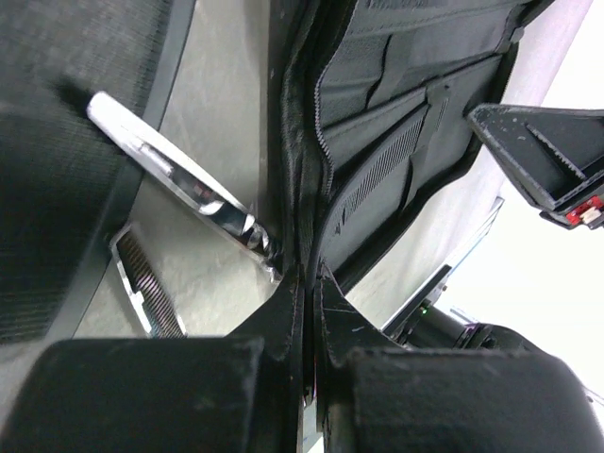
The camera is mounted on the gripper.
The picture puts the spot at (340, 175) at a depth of 15.9 centimetres.
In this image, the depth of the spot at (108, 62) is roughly 7.7 centimetres.
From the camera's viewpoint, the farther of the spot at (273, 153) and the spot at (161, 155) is the spot at (273, 153).
